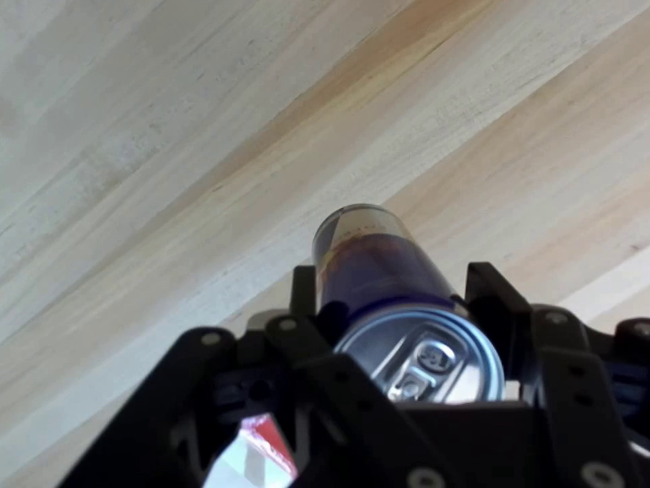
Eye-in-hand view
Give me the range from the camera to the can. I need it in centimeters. 15.6
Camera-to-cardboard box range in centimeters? No cardboard box visible.
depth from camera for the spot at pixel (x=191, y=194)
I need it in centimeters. 36.2
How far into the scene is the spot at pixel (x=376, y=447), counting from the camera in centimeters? 7.7
